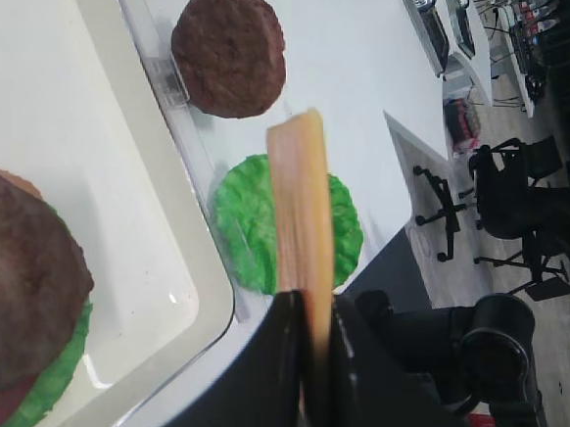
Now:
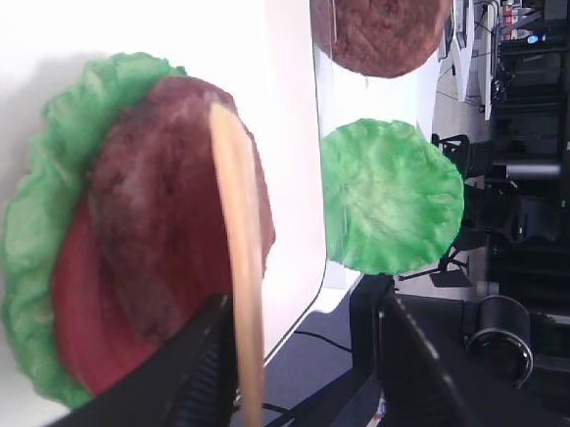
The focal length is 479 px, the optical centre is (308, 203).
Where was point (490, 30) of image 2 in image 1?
[506, 31]
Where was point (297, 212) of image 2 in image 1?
[193, 255]
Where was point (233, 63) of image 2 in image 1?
[76, 140]
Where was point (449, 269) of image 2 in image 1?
[544, 279]
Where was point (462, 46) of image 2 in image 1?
[471, 55]
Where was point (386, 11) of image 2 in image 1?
[231, 58]
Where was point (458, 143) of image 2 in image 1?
[514, 147]
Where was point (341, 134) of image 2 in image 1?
[235, 175]
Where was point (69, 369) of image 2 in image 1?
out of view
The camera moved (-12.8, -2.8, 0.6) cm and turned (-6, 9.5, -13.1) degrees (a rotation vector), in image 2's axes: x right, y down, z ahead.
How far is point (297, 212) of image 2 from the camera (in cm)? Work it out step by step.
In image 1: (193, 255)
Lens distortion: small
With the camera's turn undone = (193, 255) rotated by (6, -9.5, 13.1) degrees = (102, 168)
Disparity in x = 102 - 297 = -195 px
Pixels from centre = 102 - 308 = -206 px
Depth = (focal length × move right - pixels from centre × move ahead) / disparity = (479 × (-12.8) - (-206) × 0.6) / (-195) = (-6131.2 - (-123.6)) / (-195) = -6007.6 / (-195) = 30.8 cm
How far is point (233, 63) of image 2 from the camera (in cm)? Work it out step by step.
In image 1: (76, 140)
Lens distortion: small
With the camera's turn undone = (76, 140) rotated by (6, -9.5, 13.1) degrees = (-9, 11)
Disparity in x = -9 - 233 = -242 px
Pixels from centre = -9 - 308 = -317 px
Depth = (focal length × move right - pixels from centre × move ahead) / disparity = (479 × (-12.8) - (-317) × 0.6) / (-242) = (-6131.2 - (-190.2)) / (-242) = -5941 / (-242) = 24.5 cm
